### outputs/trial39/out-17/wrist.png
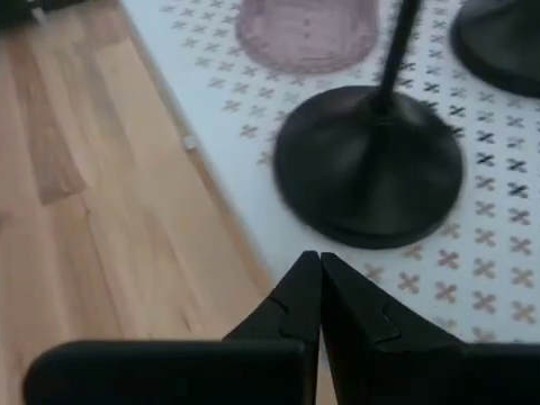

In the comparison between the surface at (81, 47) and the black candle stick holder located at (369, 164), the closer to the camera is the black candle stick holder located at (369, 164).
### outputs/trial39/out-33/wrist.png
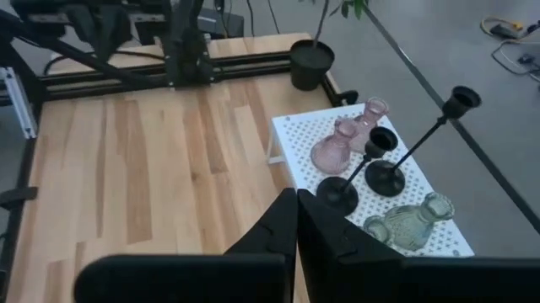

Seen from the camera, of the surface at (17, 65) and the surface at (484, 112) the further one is the surface at (484, 112).
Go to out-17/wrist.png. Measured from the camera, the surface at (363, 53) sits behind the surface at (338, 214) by 52 mm.
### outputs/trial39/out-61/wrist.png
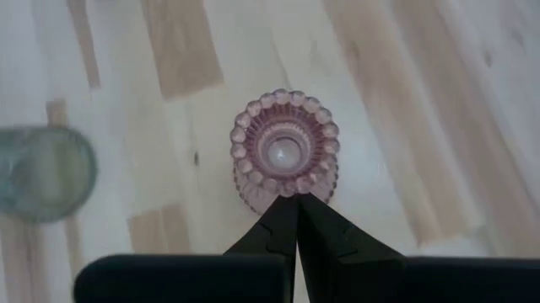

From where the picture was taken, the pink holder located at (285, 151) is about 108 mm away.
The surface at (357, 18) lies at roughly 204 mm from the camera.
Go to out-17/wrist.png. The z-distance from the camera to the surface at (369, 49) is 169 mm.
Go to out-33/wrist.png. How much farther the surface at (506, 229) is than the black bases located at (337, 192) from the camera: 1164 mm.
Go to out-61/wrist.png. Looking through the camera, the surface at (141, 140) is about 197 mm away.
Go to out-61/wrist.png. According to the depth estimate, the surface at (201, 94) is 201 mm from the camera.
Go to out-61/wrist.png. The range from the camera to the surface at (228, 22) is 210 mm.
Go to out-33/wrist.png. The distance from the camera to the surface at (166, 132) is 673 mm.
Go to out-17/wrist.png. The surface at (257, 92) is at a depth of 158 mm.
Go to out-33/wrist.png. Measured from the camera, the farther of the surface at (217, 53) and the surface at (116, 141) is the surface at (217, 53).
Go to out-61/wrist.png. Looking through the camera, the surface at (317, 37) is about 203 mm away.
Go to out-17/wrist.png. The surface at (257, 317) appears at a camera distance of 66 mm.
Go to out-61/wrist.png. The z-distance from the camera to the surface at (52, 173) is 196 mm.
